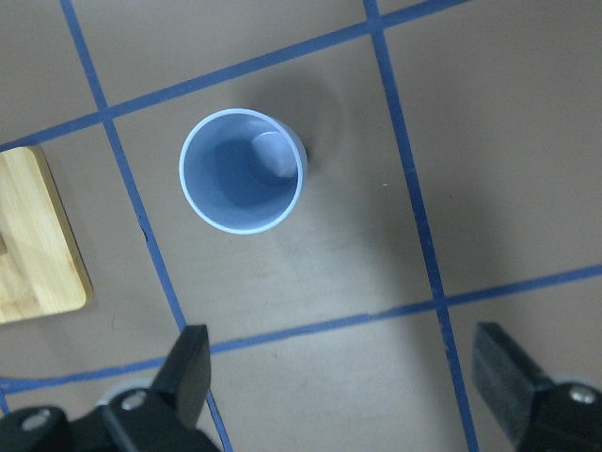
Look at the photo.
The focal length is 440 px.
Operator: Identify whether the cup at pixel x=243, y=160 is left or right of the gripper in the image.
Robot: left
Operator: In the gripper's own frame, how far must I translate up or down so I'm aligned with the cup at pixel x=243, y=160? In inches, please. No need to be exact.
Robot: up by 2
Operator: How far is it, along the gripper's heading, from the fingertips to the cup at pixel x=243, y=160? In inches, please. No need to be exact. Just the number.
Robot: 9
